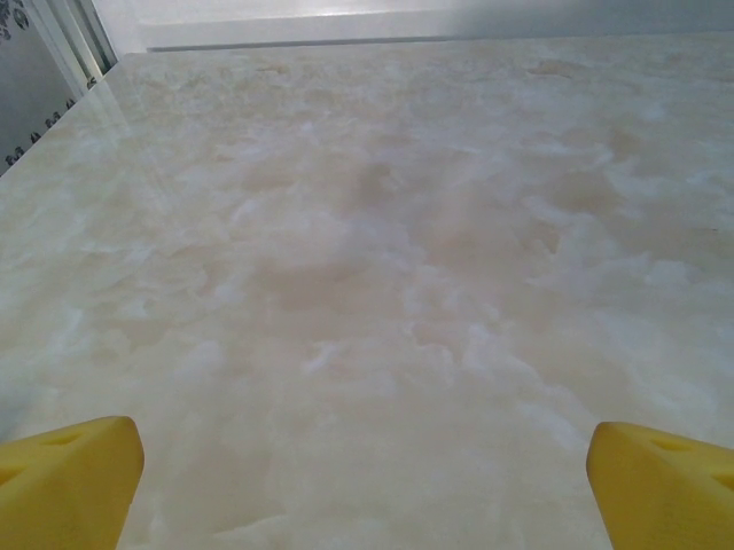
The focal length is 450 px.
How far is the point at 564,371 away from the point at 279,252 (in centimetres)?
13.7

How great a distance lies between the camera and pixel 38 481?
6.7 cm

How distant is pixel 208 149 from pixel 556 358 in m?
0.239

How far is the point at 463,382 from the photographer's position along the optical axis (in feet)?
0.552

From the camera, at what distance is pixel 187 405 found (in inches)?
6.73

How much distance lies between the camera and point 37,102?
389 millimetres

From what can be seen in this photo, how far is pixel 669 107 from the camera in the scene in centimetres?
28.2

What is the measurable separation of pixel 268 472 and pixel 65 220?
7.69 inches

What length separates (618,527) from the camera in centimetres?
8.4

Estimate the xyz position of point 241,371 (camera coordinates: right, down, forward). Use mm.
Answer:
(-47, 37, 179)

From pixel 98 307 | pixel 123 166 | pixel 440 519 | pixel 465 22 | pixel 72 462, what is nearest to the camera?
pixel 72 462

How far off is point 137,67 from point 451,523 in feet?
1.392

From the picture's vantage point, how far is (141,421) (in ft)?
0.550

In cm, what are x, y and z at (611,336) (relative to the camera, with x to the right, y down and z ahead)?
(9.9, 2.3, 17.6)

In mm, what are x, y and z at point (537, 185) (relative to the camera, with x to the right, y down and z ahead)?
(95, -50, 241)

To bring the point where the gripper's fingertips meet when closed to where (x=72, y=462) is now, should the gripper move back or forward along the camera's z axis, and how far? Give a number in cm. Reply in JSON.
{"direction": "back", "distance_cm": 1.9}

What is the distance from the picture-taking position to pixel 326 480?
0.148 m

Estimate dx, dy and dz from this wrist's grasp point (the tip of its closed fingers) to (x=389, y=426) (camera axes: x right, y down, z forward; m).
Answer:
(0.010, 0.018, 0.065)

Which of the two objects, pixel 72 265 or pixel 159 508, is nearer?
pixel 159 508

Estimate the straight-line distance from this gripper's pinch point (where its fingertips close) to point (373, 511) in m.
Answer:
0.062

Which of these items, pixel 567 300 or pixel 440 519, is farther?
pixel 567 300

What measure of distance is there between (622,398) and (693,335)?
0.044 meters

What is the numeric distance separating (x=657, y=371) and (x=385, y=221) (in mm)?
133

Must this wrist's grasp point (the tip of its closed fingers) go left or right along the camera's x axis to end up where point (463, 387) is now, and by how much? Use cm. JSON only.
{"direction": "right", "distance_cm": 3.8}

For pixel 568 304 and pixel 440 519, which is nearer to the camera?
pixel 440 519

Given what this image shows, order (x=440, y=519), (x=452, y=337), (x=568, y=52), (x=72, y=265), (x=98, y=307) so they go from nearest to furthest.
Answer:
(x=440, y=519), (x=452, y=337), (x=98, y=307), (x=72, y=265), (x=568, y=52)

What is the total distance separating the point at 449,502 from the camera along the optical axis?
0.141m
